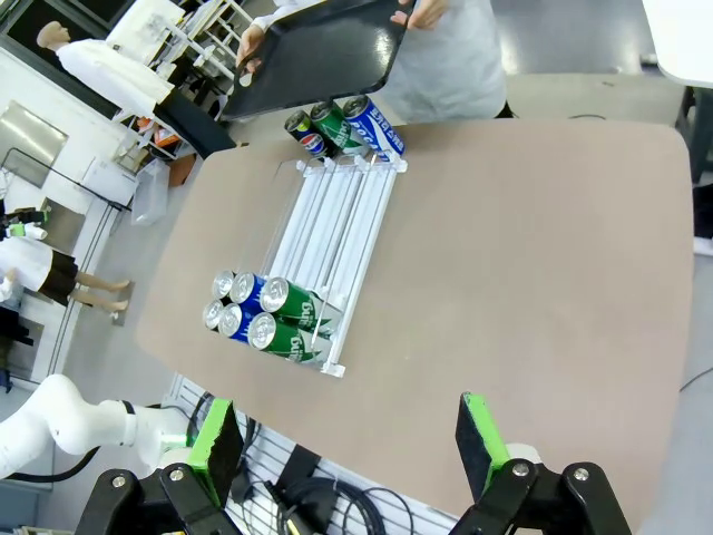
Looking through the camera, the surface at x=39, y=276 is about 2.30 metres away.
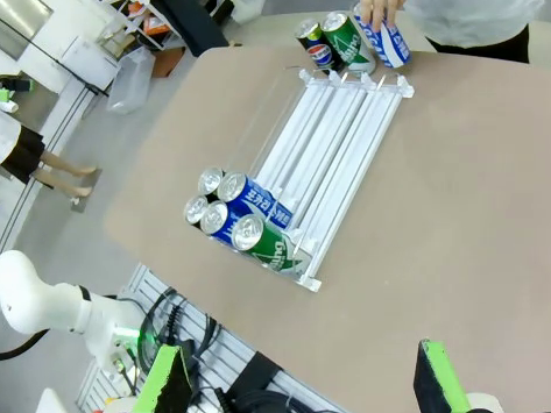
Looking through the camera, the surface at x=122, y=301 is about 1.05 metres away.
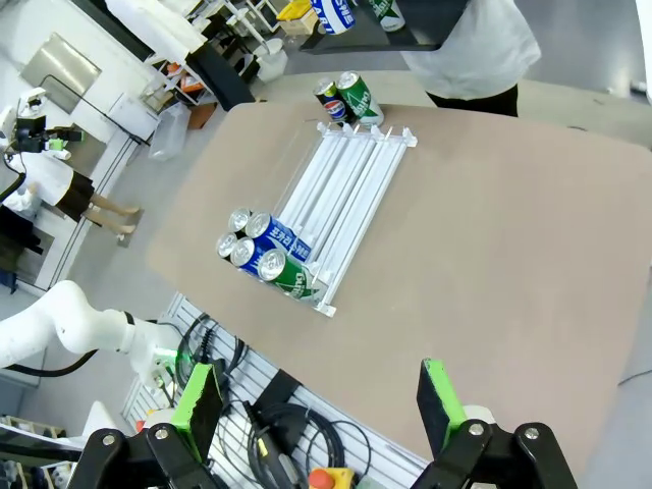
Looking through the camera, the surface at x=312, y=249 is about 0.71 metres away.
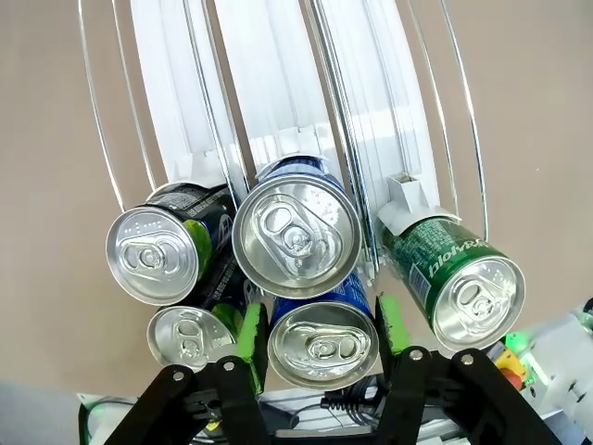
Looking through the camera, the surface at x=144, y=205 is about 0.15 metres away.
